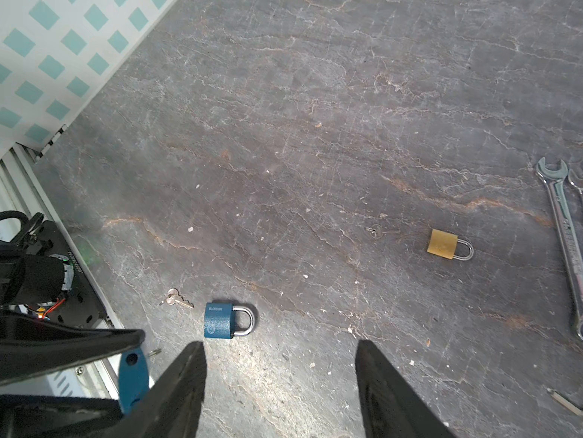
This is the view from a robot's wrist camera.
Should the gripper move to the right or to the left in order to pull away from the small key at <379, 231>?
left

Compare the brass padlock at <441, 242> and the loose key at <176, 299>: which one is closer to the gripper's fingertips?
the brass padlock

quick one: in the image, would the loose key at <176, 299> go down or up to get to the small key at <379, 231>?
up

